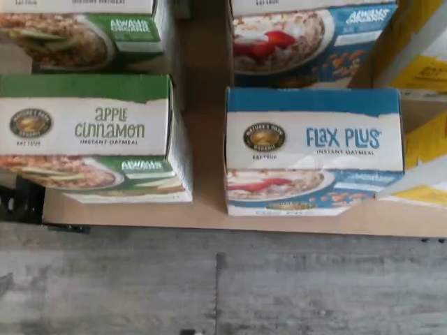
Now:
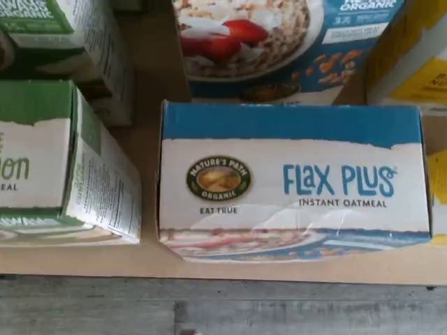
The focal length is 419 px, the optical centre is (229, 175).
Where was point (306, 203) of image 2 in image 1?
[321, 152]
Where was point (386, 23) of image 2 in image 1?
[380, 31]
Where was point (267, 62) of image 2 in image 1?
[294, 60]
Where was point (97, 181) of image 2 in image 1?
[178, 143]
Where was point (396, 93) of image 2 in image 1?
[395, 82]
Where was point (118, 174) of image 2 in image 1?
[185, 142]
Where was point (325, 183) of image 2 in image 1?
[334, 139]
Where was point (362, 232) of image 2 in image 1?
[358, 171]
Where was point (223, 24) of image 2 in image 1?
[264, 34]
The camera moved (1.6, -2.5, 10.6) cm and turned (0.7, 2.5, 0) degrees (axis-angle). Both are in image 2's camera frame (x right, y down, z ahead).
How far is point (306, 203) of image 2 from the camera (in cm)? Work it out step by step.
Same point in image 1: (321, 152)
Lens distortion: small
With the camera's turn undone = (321, 152) rotated by (-0.7, -2.5, 0) degrees = (302, 157)
Parallax in y = 157 - 203 = -46 px
Pixels from centre = 157 - 175 = -18 px
Depth = (focal length * move down - pixels from centre * move ahead) / parallax = (419 * (-2.5) - (-18) * 10.6) / (-46) = (-1047.5 - (-190.8)) / (-46) = -856.7 / (-46) = 18.6 cm
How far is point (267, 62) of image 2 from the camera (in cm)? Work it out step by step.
Same point in image 1: (294, 60)
Lens distortion: small
With the camera's turn undone = (294, 60) rotated by (-0.7, -2.5, 0) degrees = (275, 66)
Parallax in x = 275 - 267 = 8 px, too small to triangulate
Estimated depth: about 27.9 cm
